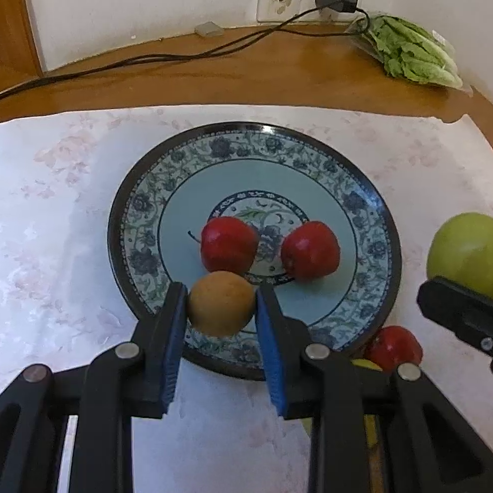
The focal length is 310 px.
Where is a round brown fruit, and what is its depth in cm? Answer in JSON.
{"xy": [220, 304], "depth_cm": 10.8}
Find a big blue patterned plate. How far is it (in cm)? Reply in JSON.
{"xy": [276, 179], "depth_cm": 21.2}
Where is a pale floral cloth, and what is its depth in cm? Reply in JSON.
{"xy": [17, 288], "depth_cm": 15.1}
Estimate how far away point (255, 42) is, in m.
0.384
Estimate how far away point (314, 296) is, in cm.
16.3
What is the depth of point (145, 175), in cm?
19.1
